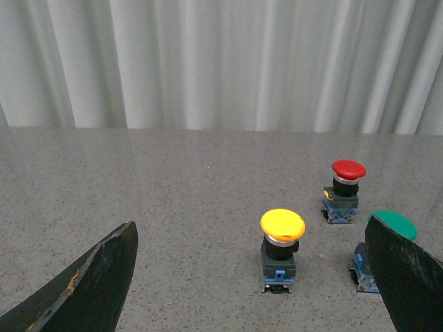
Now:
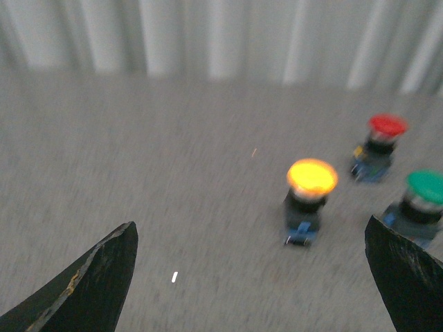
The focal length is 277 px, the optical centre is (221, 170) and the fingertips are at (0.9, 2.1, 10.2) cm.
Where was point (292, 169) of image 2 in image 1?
[264, 219]
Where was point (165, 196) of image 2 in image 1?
[145, 251]
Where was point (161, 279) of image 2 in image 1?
out of view
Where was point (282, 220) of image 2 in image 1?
[260, 268]
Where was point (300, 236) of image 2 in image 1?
[277, 283]
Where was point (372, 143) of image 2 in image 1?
[337, 187]
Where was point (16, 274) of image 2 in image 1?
out of view
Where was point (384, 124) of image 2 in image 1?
[346, 168]
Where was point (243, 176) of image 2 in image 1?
[221, 225]
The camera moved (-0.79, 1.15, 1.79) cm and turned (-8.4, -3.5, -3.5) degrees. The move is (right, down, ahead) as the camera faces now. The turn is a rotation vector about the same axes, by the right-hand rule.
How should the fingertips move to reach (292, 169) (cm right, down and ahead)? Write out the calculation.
Same point in image 1: (264, 219)
Lens distortion: small, but there's too little parallax to triangulate reliably
Depth: about 22.9 cm
Right of the camera = (x - centre x) * depth / focal length = (292 - 221) * 22.9 / 277 = 5.9 cm
Down from the camera = (y - centre y) * depth / focal length = (169 - 170) * 22.9 / 277 = -0.1 cm
From the fingertips = (right, down, depth) - fingertips = (5.9, -0.1, 22.9) - (0.9, 2.1, 10.2) = (5.0, -2.2, 12.7) cm
Between the fingers? no
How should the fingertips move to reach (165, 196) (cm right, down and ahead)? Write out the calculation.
Same point in image 1: (145, 251)
Lens distortion: small
Without the rotation = (145, 251) rotated by (8.4, 3.5, 3.5) degrees = (162, 204)
Disparity in y = 204 - 196 = 8 px, too small to triangulate
Depth: about 31.2 cm
Right of the camera = (x - centre x) * depth / focal length = (165 - 221) * 31.2 / 277 = -6.3 cm
Down from the camera = (y - centre y) * depth / focal length = (196 - 170) * 31.2 / 277 = 2.9 cm
From the fingertips = (right, down, depth) - fingertips = (-6.3, 2.9, 31.2) - (0.9, 2.1, 10.2) = (-7.2, 0.8, 21.0) cm
Between the fingers? no
